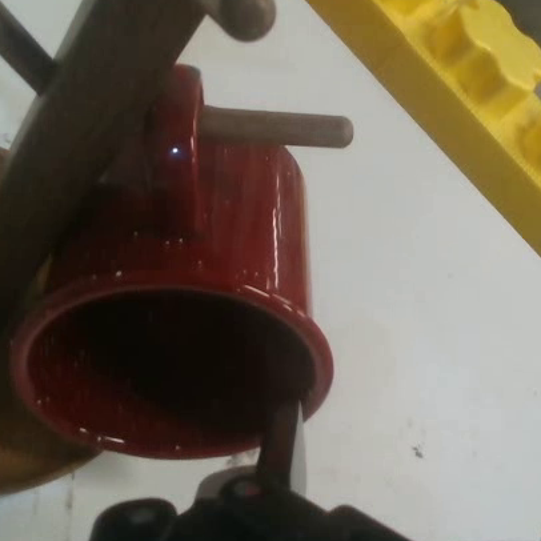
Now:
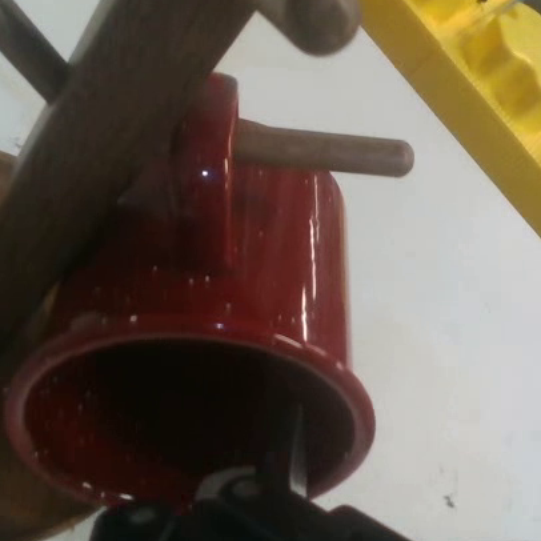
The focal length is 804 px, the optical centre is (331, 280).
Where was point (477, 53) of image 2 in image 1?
[441, 44]
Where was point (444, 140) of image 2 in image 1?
[406, 126]
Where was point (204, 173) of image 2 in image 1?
[174, 150]
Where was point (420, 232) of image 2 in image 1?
[385, 211]
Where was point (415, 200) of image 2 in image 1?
[379, 182]
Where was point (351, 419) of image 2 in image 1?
[311, 359]
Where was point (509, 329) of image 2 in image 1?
[471, 298]
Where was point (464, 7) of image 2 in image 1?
[427, 0]
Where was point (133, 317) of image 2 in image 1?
[119, 273]
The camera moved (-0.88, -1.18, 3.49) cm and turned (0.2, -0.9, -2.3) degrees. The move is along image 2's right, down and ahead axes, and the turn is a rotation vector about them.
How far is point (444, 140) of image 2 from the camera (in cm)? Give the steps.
Same point in image 1: (406, 126)
Lens distortion: small
Without the rotation = (406, 126) rotated by (-0.2, 0.9, 2.3) degrees = (425, 132)
Disparity in x = 425 - 444 = -19 px
Pixels from centre = 425 - 331 = 94 px
Depth = (focal length · move right - pixels from centre · move ahead) / disparity = (804 · (-0.88) - 94 · 3.49) / (-19) = (-707.52 - 328.06) / (-19) = -1035.58 / (-19) = 54.5 cm
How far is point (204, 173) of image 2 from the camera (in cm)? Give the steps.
Same point in image 1: (174, 150)
Lens distortion: small
Without the rotation = (174, 150) rotated by (-0.2, 0.9, 2.3) degrees = (192, 147)
Disparity in y = 147 - 173 = -26 px
Pixels from centre = 147 - 280 = -133 px
Depth = (focal length · move down - pixels from centre · move ahead) / disparity = (804 · (-1.18) - (-133) · 3.49) / (-26) = (-948.72 - (-464.17)) / (-26) = -484.55 / (-26) = 18.6 cm
